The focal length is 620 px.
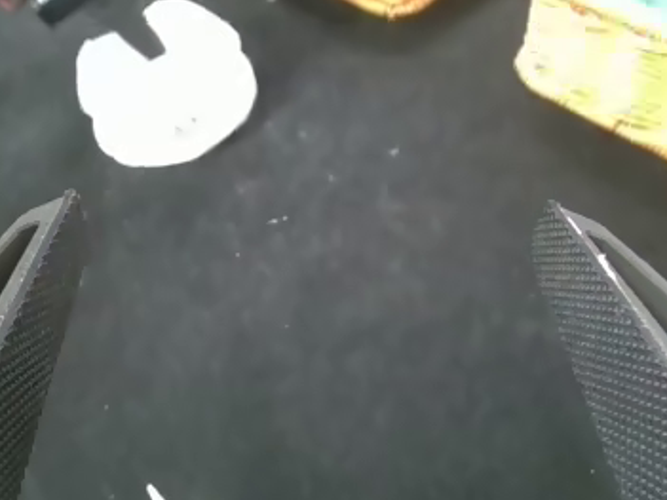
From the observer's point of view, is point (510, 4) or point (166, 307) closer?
point (166, 307)

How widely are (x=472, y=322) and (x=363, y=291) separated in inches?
1.99

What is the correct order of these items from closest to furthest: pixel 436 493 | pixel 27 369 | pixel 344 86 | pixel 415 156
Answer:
pixel 27 369, pixel 436 493, pixel 415 156, pixel 344 86

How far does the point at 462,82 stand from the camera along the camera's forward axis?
13.87 inches

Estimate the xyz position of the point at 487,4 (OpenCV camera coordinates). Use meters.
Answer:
(0.091, -0.146, 0.380)

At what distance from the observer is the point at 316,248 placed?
1.025 ft

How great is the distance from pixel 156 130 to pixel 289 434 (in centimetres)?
18.3

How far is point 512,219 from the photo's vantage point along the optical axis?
1.000 feet

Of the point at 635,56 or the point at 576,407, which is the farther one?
the point at 635,56

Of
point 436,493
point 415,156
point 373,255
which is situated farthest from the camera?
point 415,156

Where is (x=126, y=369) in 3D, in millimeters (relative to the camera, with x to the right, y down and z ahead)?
(-102, 59, 293)

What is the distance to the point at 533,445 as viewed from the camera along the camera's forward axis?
252 millimetres

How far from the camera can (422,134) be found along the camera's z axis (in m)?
0.339

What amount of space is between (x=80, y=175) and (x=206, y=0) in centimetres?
15.9

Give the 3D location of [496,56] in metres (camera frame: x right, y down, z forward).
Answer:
(0.091, -0.109, 0.359)

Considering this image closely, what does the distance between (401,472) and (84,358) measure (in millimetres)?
163

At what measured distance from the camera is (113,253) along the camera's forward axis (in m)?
0.329

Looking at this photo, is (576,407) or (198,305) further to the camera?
(198,305)

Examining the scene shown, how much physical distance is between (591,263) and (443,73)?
10.40 inches

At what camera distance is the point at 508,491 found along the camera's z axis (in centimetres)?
24.5

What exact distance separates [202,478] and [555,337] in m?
0.163

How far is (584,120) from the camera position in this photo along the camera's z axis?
328 mm

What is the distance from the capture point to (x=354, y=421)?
0.267m
